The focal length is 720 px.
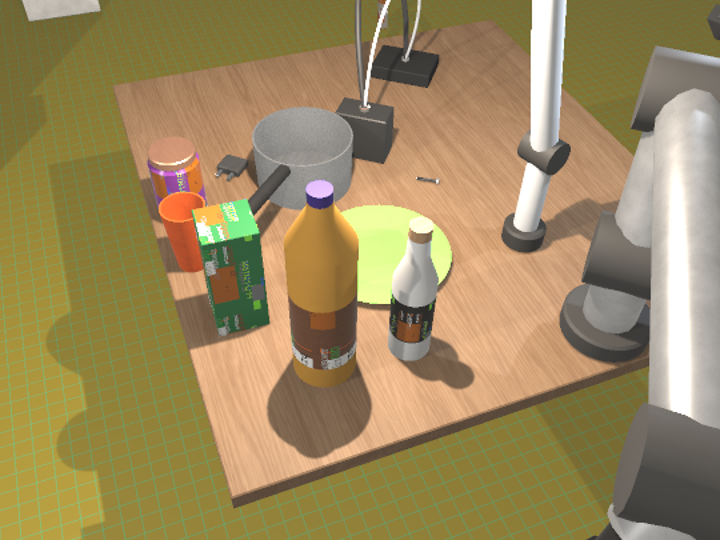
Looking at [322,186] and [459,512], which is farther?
[459,512]

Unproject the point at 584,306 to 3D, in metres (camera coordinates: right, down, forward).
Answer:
(0.323, 0.052, 1.037)

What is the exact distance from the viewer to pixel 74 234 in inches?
87.83

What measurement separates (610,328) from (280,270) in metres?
0.499

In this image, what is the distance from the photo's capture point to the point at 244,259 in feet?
3.133

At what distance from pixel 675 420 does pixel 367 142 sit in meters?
0.840

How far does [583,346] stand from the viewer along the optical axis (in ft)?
3.347

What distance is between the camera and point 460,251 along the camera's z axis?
46.33 inches

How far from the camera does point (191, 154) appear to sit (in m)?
1.129

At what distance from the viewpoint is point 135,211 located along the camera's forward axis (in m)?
2.309

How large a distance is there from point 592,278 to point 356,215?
42.2 cm

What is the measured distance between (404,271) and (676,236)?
32.9 cm

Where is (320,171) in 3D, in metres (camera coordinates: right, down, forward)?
(-0.064, -0.161, 1.186)

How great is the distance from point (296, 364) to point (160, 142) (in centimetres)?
43.4

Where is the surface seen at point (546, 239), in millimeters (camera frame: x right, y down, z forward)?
(309, -51, 1201)

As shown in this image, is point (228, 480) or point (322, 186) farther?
point (228, 480)

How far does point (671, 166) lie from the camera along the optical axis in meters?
0.767

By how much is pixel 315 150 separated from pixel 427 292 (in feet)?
1.705

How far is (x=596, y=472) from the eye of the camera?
1694 mm

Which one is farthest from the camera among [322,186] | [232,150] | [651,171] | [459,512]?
[459,512]

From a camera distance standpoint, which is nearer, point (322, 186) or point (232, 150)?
point (322, 186)

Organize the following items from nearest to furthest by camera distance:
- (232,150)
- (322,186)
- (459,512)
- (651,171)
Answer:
1. (322,186)
2. (651,171)
3. (232,150)
4. (459,512)

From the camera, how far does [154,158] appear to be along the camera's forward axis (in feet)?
3.676
